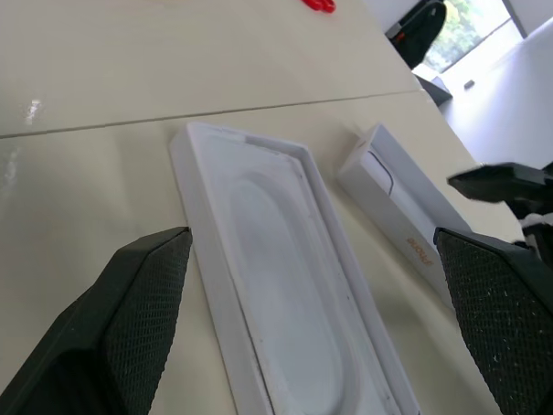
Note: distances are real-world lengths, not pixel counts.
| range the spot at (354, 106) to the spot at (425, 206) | 13 cm |
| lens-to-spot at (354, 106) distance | 38 cm |
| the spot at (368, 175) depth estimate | 27 cm |
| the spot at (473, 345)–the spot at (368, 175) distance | 20 cm |
